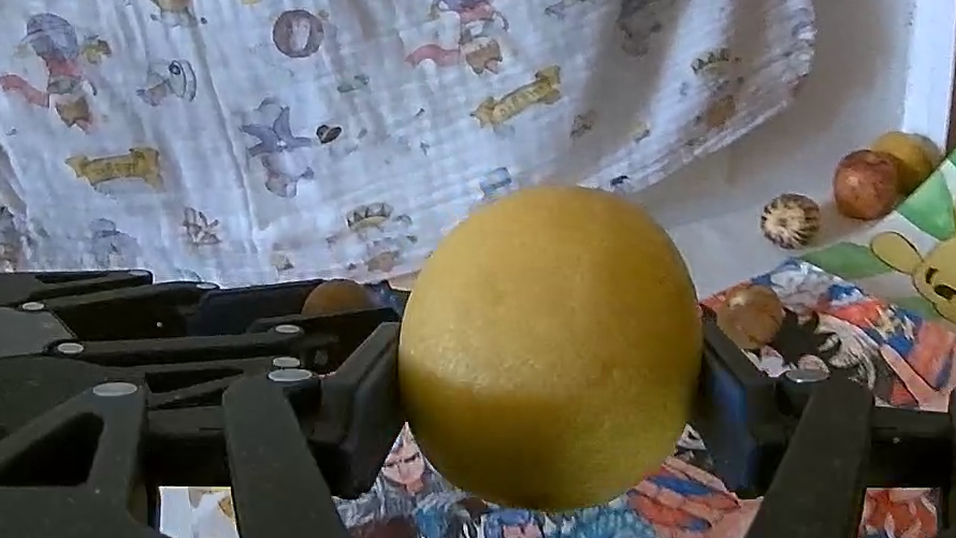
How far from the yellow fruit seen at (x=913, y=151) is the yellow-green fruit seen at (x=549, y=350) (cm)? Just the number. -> 72.4
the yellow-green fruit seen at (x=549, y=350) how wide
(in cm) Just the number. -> 4.5
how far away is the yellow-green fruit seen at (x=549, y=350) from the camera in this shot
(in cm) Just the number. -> 10.9
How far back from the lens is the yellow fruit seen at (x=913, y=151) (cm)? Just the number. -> 73.7
